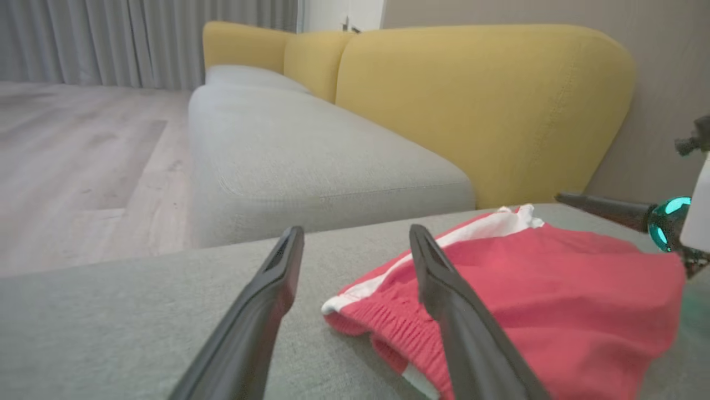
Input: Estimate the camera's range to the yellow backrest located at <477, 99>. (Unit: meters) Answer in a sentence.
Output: Along the camera's viewing axis, the yellow backrest located at <477, 99> is 0.67 m out.
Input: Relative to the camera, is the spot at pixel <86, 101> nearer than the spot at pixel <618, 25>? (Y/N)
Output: N
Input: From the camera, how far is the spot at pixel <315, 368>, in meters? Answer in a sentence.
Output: The spot at pixel <315, 368> has a depth from the camera of 0.14 m.
